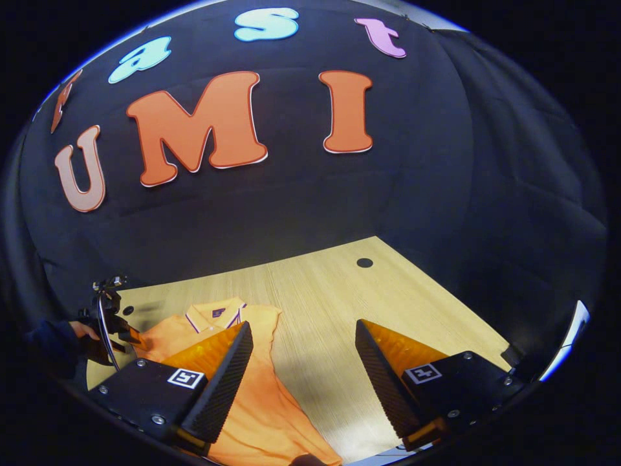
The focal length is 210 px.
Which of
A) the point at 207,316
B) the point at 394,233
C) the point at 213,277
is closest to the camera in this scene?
the point at 207,316

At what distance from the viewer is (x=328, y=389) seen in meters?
0.273

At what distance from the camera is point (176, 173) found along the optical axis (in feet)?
1.448

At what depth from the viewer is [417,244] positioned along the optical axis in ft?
2.657

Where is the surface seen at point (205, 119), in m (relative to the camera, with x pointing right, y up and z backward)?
(-0.256, 0.327, -0.398)

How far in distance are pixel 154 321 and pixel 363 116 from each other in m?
0.928

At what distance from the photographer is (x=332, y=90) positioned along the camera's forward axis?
45.5 centimetres

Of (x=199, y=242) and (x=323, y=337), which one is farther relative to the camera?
(x=199, y=242)

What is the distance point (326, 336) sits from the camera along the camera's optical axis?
39.9cm

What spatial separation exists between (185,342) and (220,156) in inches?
21.05

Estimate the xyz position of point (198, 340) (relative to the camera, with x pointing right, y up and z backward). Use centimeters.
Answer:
(-26.0, -28.7, -37.7)

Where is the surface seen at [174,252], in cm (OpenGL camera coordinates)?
(-42.9, -6.6, -55.3)

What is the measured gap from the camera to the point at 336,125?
0.518 meters

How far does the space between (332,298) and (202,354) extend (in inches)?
18.07

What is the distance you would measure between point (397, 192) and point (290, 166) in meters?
0.413

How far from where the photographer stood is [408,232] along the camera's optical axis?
0.829 meters

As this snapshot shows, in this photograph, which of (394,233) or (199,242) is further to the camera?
(394,233)

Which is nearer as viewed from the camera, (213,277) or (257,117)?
(257,117)

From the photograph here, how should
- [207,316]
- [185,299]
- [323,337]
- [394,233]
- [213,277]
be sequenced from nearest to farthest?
[323,337] → [207,316] → [185,299] → [213,277] → [394,233]

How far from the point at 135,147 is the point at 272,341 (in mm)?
657

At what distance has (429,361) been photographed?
0.248 ft

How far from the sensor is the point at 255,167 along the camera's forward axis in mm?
514

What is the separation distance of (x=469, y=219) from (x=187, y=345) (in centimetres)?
94.8
